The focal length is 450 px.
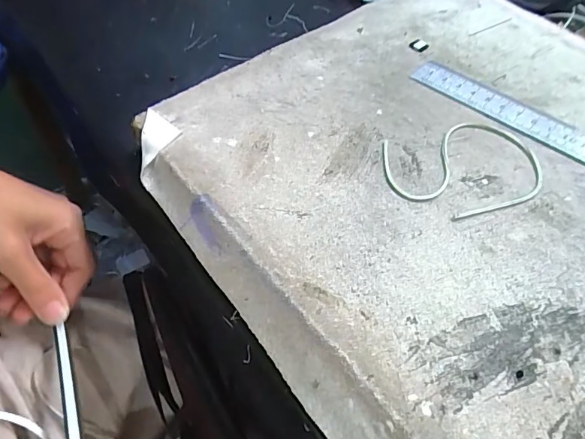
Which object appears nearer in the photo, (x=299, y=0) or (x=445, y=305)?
(x=445, y=305)

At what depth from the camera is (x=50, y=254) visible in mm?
310

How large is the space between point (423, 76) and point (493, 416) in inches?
8.02

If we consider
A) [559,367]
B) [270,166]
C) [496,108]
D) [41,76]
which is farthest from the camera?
[41,76]

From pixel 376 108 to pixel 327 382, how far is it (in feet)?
0.54

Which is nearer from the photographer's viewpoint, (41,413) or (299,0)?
(41,413)

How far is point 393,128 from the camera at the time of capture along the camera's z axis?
26.0 cm

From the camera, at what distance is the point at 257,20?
365 mm

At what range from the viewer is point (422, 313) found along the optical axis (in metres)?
0.19

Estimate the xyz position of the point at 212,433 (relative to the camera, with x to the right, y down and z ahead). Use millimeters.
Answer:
(-50, 133, 282)

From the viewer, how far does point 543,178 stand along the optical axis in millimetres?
241

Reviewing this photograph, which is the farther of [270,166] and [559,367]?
[270,166]

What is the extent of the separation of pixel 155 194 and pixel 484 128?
0.623 ft

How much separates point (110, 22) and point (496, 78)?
0.958 feet

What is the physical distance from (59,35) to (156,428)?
1.031 feet

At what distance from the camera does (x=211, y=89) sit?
27.9cm

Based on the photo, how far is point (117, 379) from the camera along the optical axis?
0.31 meters

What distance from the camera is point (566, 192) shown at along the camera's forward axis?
0.777 ft

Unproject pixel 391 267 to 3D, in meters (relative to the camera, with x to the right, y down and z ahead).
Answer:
(0.045, 0.022, 0.207)

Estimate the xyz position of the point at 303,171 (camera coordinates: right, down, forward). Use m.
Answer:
(0.006, -0.025, 0.239)

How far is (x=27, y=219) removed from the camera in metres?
0.28

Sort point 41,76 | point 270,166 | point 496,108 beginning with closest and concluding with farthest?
point 270,166 → point 496,108 → point 41,76

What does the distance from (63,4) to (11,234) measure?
227 mm
